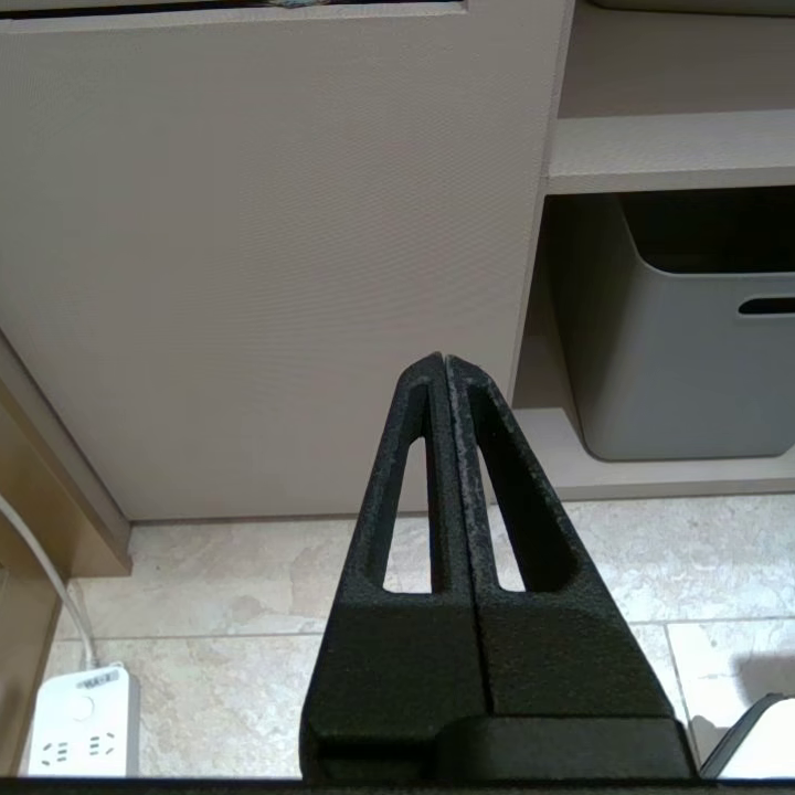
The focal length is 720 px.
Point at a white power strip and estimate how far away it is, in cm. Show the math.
Pixel: (85, 708)
Edges: (33, 719), (137, 721)
Apparent size = √((137 − 33)² + (721 − 719)²) = 104 px
True size ≈ 9.8 cm
Distance from the camera = focal length × true size ÷ apparent size = 720 × 9.8 ÷ 104 = 67.8 cm
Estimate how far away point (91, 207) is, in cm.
47.0
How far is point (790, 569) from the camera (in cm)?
78.0
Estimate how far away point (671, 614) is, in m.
0.755
